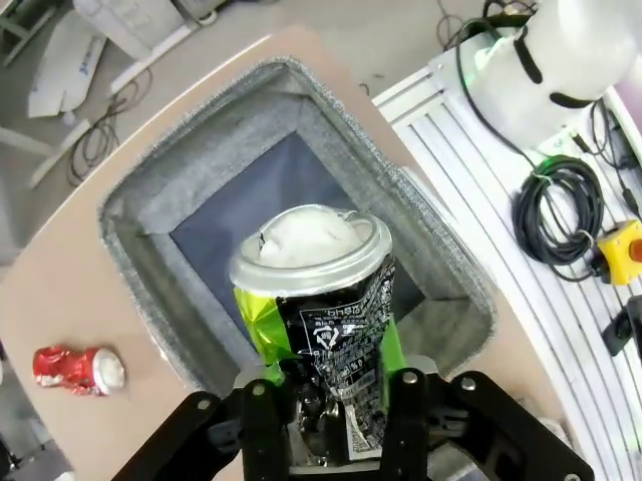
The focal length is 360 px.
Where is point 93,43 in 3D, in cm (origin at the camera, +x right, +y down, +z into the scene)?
(-104.4, -92.9, 125.3)

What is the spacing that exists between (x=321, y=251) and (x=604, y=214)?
1.801ft

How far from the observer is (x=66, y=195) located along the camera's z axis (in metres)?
1.291

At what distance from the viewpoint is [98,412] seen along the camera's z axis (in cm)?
36.1

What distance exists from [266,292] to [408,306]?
9.49 inches

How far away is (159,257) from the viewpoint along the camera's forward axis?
335 millimetres

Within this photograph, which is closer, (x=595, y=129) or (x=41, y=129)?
(x=595, y=129)

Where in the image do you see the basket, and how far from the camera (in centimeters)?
(202, 169), 33.3 centimeters

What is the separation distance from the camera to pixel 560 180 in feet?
1.445

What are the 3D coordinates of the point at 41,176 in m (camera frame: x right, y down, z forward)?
(-1.261, -0.311, 1.278)

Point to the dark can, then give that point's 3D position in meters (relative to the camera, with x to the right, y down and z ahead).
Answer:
(315, 290), at (-0.002, 0.013, 0.107)

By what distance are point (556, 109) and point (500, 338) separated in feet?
0.849

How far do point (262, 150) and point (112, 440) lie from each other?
0.394m

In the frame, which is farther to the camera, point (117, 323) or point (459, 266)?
point (117, 323)

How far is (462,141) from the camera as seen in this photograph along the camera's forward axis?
0.466 metres

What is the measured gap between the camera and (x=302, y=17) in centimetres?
122.8

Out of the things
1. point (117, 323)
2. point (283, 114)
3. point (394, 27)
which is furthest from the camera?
point (394, 27)

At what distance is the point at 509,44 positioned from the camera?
333mm

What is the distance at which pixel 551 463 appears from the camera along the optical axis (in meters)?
0.064
